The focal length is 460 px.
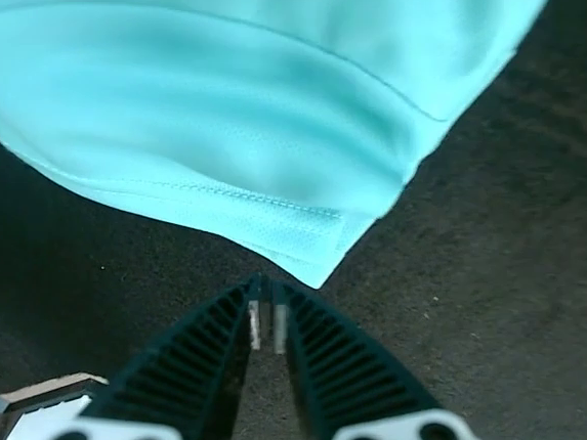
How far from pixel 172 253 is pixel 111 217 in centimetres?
2.6

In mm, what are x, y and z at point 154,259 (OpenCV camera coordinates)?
(-54, 15, 181)

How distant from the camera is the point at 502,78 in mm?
134

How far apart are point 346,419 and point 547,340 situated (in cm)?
13.5

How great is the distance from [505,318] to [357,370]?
10.9 centimetres

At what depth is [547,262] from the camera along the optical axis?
16.2cm

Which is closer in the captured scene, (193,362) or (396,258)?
(193,362)

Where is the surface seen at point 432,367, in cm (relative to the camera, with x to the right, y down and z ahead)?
(5.9, 6.3, 19.5)

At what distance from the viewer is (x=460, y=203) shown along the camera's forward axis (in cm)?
15.4

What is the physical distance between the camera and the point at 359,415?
8.2 centimetres

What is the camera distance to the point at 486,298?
0.173 m

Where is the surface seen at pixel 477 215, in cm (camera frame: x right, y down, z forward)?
(6.2, -0.2, 15.5)

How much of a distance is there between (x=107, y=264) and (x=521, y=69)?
0.526ft

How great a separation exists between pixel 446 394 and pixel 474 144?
0.118 metres

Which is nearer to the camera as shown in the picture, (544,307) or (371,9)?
(371,9)

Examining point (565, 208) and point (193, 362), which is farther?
point (565, 208)

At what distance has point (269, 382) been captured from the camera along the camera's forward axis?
8.30 inches

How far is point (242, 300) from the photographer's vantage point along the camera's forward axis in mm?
119

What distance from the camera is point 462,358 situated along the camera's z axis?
0.191 m

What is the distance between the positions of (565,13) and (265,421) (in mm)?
204

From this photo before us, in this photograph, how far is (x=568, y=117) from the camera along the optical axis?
0.449ft
